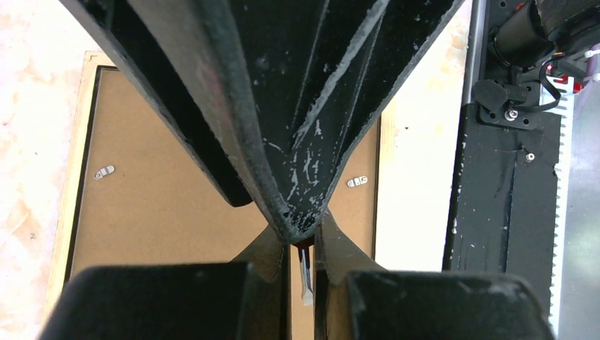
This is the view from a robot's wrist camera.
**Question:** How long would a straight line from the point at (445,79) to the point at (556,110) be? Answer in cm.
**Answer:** Somewhere around 13.9 cm.

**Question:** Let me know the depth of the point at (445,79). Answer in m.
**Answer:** 0.364 m from the camera.

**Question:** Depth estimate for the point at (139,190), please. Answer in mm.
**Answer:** 321 mm, roughly.

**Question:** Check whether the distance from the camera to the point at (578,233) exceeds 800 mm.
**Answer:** no

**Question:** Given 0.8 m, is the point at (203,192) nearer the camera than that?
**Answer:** yes

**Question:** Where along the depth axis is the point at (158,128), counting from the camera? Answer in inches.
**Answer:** Approximately 12.9 in.

